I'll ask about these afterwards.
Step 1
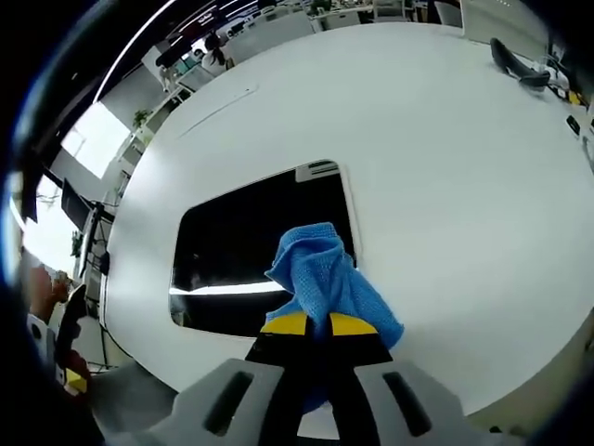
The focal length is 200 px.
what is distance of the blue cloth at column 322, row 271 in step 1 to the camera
0.102 m

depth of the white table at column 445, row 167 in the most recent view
0.142 m

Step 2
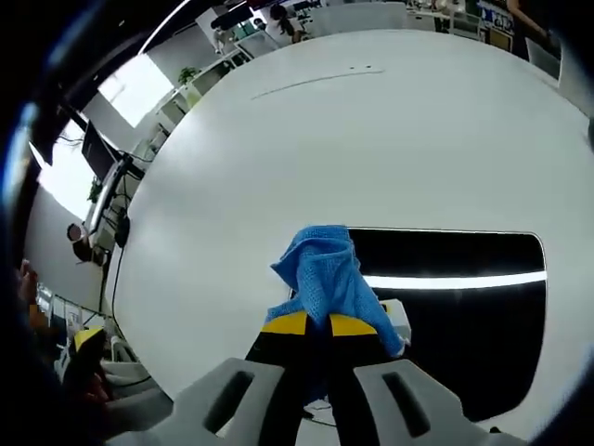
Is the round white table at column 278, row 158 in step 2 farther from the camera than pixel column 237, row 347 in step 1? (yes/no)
yes

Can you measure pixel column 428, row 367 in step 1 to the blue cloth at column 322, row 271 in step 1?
0.108 m

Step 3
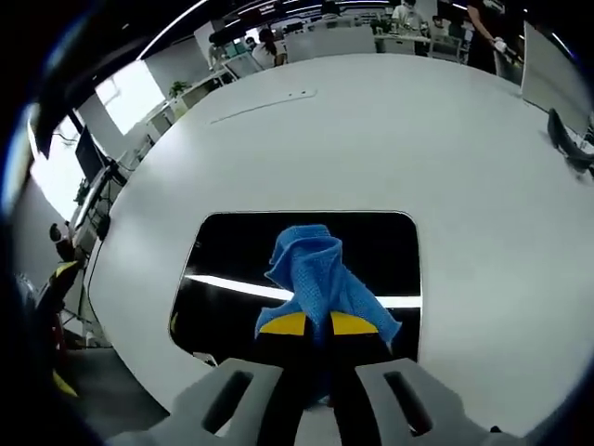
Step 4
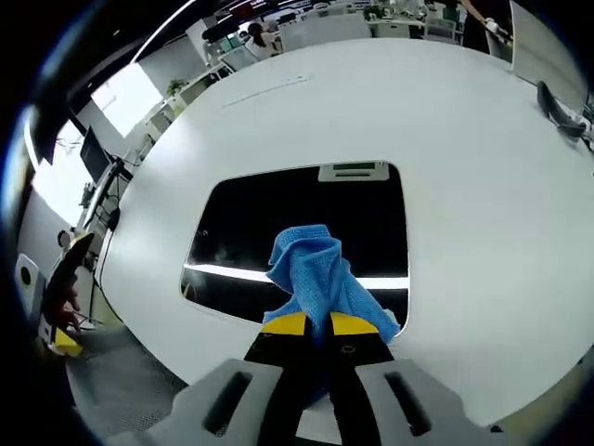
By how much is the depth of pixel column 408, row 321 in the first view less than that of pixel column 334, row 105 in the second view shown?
0.134 m

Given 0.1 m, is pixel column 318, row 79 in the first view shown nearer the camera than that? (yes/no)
no

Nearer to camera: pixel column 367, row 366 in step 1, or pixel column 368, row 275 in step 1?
pixel column 367, row 366 in step 1

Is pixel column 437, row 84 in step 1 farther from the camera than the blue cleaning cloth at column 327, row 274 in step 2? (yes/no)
yes

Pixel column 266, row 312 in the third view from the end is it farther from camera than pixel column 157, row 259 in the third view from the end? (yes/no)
no

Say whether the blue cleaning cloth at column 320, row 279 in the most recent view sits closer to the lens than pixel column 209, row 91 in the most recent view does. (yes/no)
yes

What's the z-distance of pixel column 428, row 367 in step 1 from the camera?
0.090 m

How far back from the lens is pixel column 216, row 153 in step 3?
0.313 m

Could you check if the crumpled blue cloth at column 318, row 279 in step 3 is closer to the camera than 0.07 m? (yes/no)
no

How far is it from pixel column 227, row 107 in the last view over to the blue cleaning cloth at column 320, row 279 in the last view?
0.530 m

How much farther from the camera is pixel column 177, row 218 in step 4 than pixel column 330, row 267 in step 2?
0.144 m

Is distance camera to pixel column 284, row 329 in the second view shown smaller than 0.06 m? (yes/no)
no

